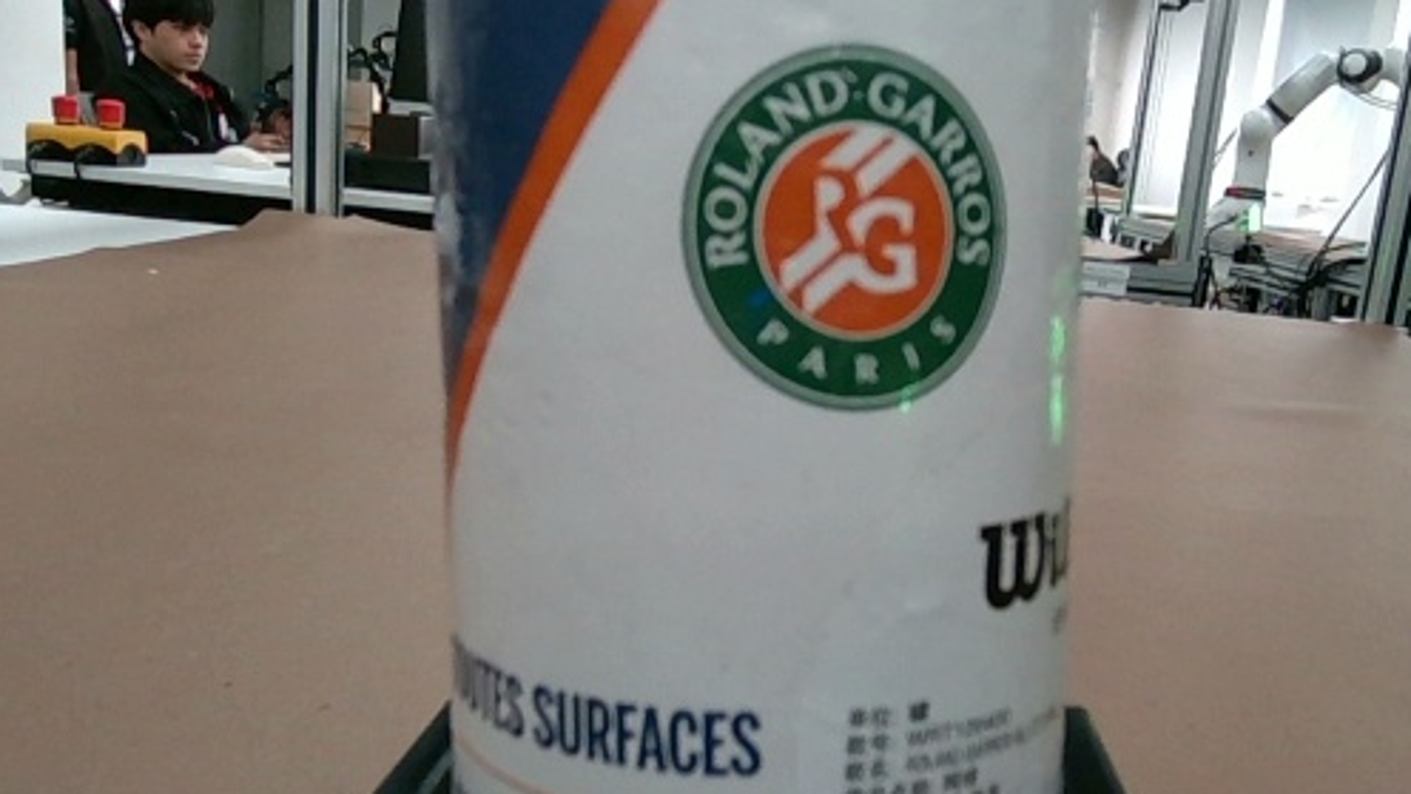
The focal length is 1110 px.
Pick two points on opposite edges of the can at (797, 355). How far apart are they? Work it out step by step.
True size ≈ 6.5 cm
Endpoints: (442, 355), (1071, 355)
Size in the image = 1071 - 442 = 629 px
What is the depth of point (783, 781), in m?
0.105
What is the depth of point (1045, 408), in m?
0.113
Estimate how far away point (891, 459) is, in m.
0.104
